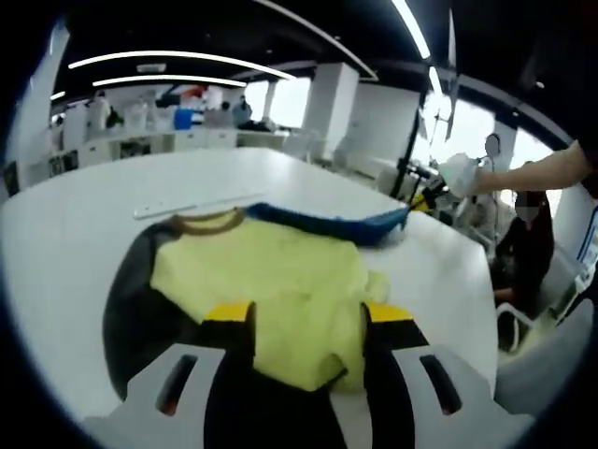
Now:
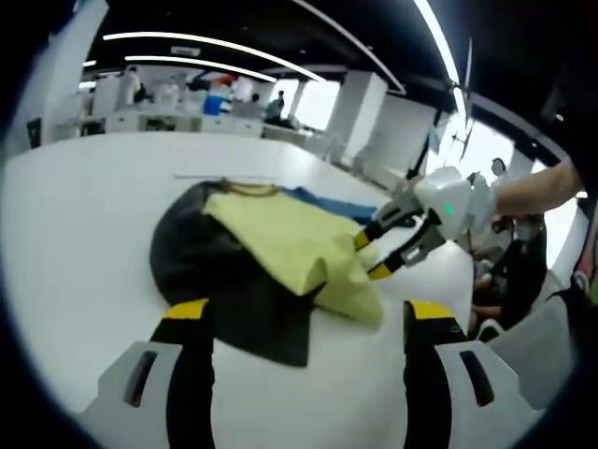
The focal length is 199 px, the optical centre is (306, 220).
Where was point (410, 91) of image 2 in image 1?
[382, 76]
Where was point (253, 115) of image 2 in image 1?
[226, 123]
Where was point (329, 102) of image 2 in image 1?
[301, 99]
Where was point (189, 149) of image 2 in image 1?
[155, 175]
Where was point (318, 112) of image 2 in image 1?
[291, 111]
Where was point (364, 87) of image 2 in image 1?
[336, 79]
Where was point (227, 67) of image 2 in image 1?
[195, 78]
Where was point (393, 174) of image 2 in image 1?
[379, 162]
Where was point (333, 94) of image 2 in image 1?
[304, 90]
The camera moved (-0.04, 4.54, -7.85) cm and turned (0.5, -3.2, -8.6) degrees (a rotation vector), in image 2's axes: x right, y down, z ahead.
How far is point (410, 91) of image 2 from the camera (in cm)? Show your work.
In image 1: (382, 76)
Lens distortion: too large to triangulate
Estimated depth ≈ 349.7 cm
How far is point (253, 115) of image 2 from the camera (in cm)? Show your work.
In image 1: (226, 123)
Lens distortion: too large to triangulate
Estimated depth ≈ 331.7 cm
